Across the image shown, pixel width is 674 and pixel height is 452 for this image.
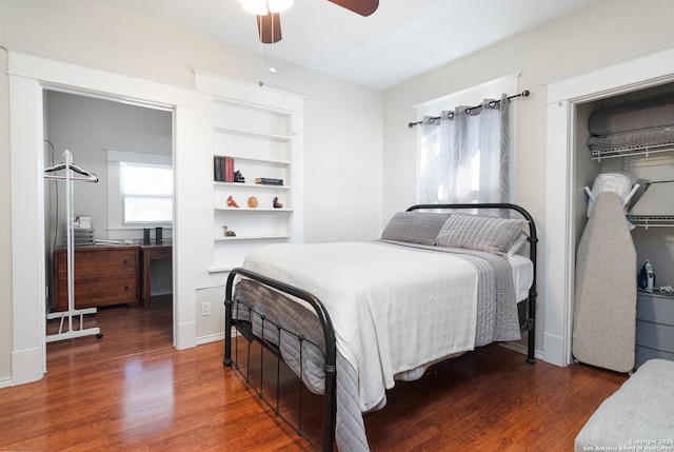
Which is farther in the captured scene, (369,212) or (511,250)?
(369,212)

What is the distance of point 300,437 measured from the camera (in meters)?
1.78

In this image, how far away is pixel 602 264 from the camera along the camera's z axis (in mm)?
2561

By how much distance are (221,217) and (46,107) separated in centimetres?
255

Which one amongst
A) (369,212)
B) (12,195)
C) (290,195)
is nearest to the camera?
(12,195)

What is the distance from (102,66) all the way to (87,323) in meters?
2.61

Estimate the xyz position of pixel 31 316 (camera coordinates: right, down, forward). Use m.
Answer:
(-2.08, 0.62, 2.35)

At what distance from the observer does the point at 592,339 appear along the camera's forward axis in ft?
8.41

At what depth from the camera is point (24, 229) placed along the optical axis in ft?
7.61

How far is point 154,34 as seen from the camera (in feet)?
9.09

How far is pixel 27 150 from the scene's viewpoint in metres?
2.31

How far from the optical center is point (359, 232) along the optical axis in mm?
4152

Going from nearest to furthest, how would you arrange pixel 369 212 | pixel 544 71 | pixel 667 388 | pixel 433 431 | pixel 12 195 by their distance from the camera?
pixel 667 388
pixel 433 431
pixel 12 195
pixel 544 71
pixel 369 212

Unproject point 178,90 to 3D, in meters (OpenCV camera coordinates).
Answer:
(-1.33, -1.14, 2.88)

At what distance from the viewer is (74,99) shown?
4148 millimetres

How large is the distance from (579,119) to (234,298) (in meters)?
3.10

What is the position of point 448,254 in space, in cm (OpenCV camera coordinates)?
(76, 20, 237)

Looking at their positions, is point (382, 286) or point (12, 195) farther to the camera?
point (12, 195)

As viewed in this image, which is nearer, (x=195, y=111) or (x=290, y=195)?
(x=195, y=111)

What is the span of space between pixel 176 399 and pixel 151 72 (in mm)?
2445

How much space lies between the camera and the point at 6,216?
227 centimetres

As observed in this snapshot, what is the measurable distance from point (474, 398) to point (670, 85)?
9.17ft

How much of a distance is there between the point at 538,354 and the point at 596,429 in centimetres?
188
